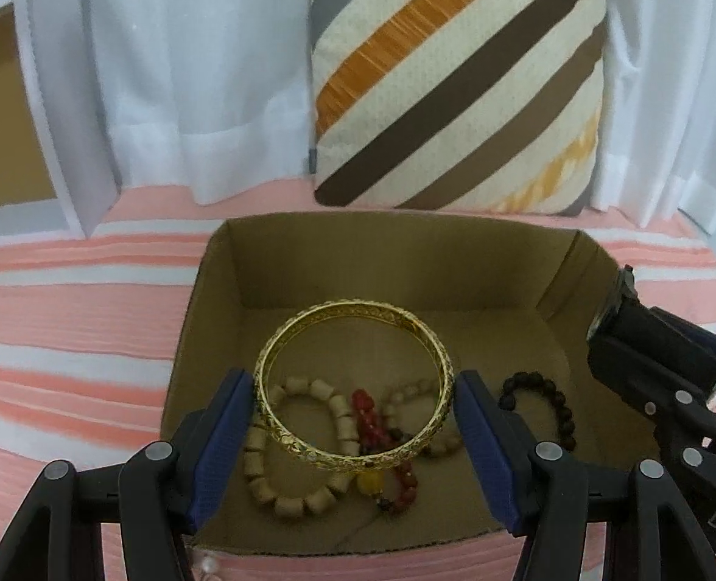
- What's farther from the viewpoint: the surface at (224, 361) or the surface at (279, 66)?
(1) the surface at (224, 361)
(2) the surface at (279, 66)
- (2)
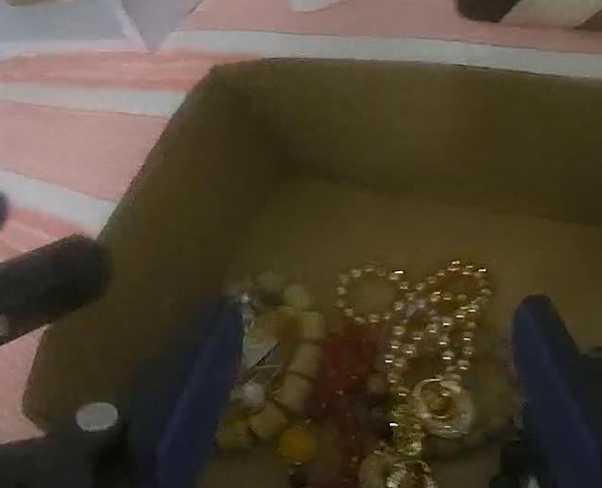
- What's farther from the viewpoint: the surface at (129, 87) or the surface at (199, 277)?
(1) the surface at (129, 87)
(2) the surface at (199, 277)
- (1)
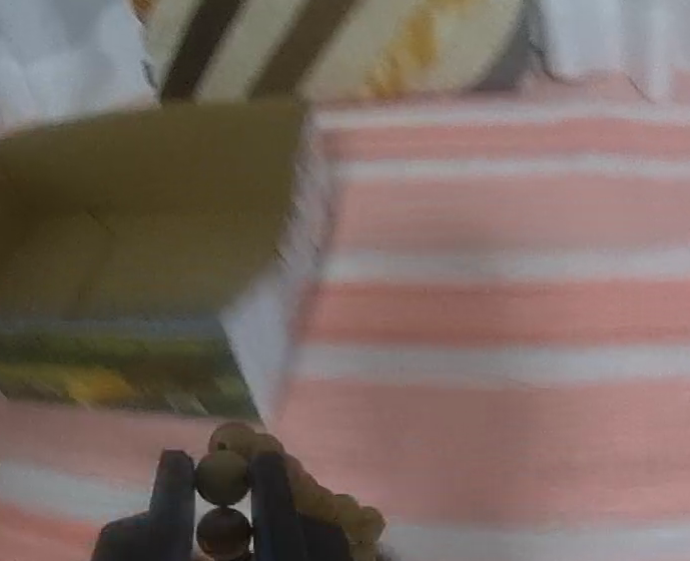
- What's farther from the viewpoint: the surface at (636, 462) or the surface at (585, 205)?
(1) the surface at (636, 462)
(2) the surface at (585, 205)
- (2)
